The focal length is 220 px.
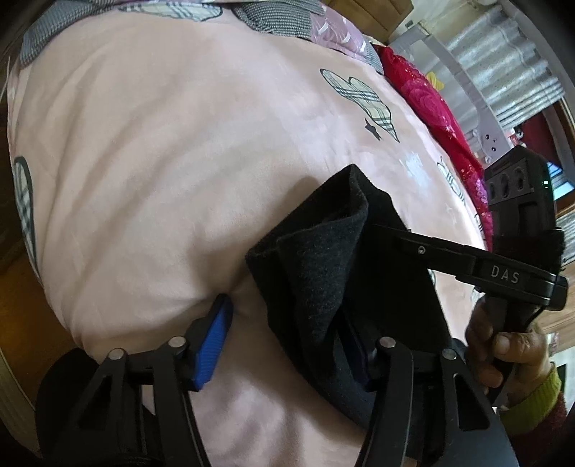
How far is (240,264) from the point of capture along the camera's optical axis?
0.424ft

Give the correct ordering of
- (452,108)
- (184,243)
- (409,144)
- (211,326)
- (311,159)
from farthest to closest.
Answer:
(452,108), (409,144), (311,159), (184,243), (211,326)

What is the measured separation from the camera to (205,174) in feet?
0.441

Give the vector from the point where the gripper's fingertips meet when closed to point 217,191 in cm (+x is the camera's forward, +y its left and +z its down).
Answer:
(0.5, 4.2, -6.7)

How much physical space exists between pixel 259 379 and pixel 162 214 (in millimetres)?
113

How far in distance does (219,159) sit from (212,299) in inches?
3.64

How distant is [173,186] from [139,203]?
0.024m

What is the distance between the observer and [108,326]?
0.271ft

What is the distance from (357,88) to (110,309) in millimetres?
514

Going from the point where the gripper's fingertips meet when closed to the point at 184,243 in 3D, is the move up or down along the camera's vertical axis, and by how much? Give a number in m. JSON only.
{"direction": "up", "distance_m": 0.033}

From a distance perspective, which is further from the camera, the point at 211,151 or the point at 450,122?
the point at 450,122

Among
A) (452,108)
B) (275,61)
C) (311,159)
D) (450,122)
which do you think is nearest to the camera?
(311,159)

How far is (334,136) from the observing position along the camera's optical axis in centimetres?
22.2

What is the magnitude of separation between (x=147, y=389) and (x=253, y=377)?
62 millimetres

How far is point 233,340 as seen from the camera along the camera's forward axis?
115 millimetres

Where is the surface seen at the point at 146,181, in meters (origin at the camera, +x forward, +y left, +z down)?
(0.115, 0.084, -0.036)

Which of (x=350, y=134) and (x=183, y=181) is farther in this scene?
(x=350, y=134)

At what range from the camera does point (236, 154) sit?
0.150m

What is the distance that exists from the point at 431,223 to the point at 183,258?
376mm

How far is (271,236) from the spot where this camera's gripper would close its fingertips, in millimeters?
39

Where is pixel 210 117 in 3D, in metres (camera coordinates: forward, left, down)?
(0.147, 0.056, -0.096)

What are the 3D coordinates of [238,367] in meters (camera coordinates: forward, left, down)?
(0.110, 0.025, 0.072)

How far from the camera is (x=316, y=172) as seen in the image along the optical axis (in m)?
0.185

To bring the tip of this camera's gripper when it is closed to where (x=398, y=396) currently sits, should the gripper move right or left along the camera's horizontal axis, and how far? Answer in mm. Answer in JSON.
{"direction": "right", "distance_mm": 35}

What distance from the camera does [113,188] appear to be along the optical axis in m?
0.103

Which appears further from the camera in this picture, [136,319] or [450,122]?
[450,122]

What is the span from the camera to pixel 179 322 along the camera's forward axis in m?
0.104
